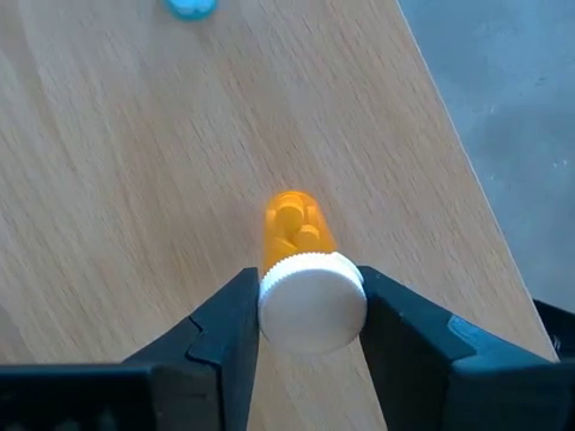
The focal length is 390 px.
**Work out how far left or right the orange bottle at [292, 228] is from the claw. Answer in millimeters.**
Left by 5mm.

**how far ahead along the gripper direction is the orange bottle at [292, 228]
Answer in millimeters.**
27mm.

**How much should the hand move up or down, in its own frame, to line up with the orange bottle at [292, 228], in millimeters?**
Up by 5mm.

